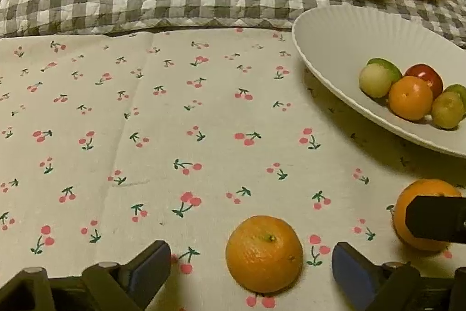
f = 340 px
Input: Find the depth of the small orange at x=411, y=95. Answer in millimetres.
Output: 227 millimetres
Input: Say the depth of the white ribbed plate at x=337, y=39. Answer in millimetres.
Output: 280 millimetres
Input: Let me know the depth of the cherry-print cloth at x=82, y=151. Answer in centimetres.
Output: 21 centimetres
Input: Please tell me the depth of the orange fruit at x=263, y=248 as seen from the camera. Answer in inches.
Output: 6 inches
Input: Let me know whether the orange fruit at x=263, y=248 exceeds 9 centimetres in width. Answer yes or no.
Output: no
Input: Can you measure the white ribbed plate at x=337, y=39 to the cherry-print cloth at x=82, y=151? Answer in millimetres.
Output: 225 millimetres
